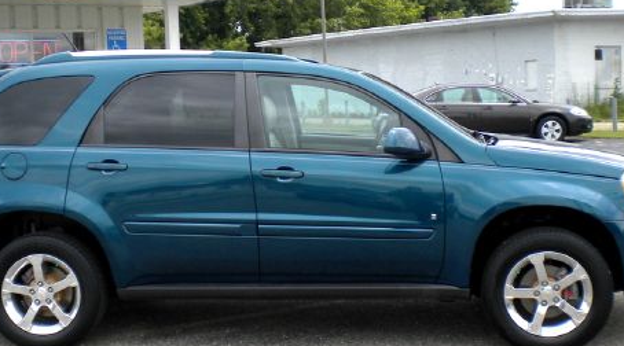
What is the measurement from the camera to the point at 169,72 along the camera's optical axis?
18.1 ft

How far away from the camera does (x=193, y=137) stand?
5.39 metres

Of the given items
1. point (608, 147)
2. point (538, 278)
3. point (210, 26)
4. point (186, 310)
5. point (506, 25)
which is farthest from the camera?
point (210, 26)

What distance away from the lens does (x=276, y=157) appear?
5.27 m

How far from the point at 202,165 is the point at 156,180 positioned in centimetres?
28

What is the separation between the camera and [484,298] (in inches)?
207

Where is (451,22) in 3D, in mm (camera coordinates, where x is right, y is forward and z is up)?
(4373, 28813, 4718)

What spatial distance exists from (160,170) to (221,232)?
50 centimetres

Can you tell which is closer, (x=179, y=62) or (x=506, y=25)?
(x=179, y=62)

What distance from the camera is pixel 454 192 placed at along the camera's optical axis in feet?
17.0

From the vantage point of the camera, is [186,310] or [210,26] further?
[210,26]

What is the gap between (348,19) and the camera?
53684mm

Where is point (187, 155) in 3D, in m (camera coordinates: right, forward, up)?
(-0.72, 5.30, 0.10)

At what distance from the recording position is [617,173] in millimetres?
5227

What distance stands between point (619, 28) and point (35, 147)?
24.2 metres

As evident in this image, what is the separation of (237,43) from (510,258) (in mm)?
43925

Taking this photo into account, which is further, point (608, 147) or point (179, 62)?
point (608, 147)

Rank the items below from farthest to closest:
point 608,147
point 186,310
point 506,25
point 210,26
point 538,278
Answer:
point 210,26 > point 506,25 > point 608,147 > point 186,310 > point 538,278

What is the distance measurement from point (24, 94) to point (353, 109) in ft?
6.59

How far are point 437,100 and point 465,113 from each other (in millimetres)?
760

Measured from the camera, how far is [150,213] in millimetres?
5255

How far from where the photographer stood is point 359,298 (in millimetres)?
5305

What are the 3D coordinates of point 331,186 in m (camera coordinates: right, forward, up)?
(0.11, 5.18, -0.07)
